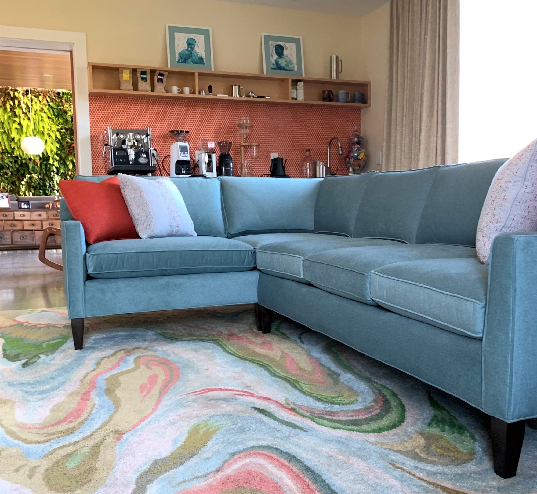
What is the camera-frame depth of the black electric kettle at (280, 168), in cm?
495.7
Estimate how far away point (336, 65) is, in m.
5.49
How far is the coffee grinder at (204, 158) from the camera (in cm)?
490.6
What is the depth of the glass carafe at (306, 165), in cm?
551.6
